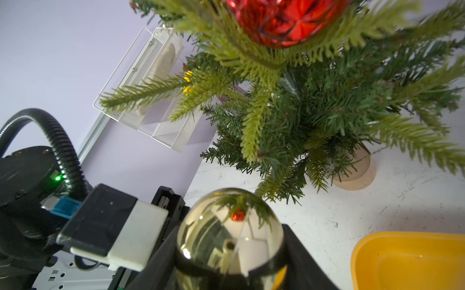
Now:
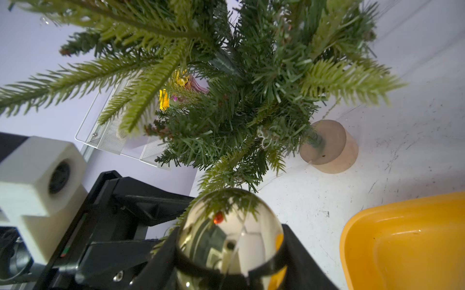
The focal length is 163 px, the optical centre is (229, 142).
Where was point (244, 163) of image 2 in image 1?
[290, 176]
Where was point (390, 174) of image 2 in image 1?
[402, 202]
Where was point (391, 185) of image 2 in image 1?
[402, 212]
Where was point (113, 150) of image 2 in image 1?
[131, 125]
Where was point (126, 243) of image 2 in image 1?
hidden
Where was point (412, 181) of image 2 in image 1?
[422, 213]
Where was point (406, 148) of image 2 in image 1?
[423, 182]
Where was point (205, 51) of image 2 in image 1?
[282, 72]
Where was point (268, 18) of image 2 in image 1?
[356, 62]
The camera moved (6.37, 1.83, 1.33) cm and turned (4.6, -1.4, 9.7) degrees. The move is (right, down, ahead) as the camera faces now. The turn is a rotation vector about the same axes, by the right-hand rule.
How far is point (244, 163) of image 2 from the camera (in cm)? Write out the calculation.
In image 1: (290, 176)
Lens distortion: small
With the camera's turn undone = (290, 176) rotated by (-4.6, 1.4, -9.7) degrees = (302, 179)
Disparity in x = 302 - 244 = 58 px
Pixels from centre = 302 - 229 = 73 px
Depth = (focal length · move right - pixels from centre · move ahead) / disparity = (163 · 6.37 - 73 · 1.33) / 58 = (1038.31 - 97.09) / 58 = 941.22 / 58 = 16.2 cm
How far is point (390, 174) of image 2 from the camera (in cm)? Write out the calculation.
In image 1: (402, 202)
Lens distortion: small
With the camera's turn undone = (402, 202) rotated by (-4.6, 1.4, -9.7) degrees = (425, 187)
Disparity in x = 425 - 390 = 35 px
Pixels from centre = 425 - 229 = 196 px
Depth = (focal length · move right - pixels from centre · move ahead) / disparity = (163 · 6.37 - 196 · 1.33) / 35 = (1038.31 - 260.68) / 35 = 777.63 / 35 = 22.2 cm
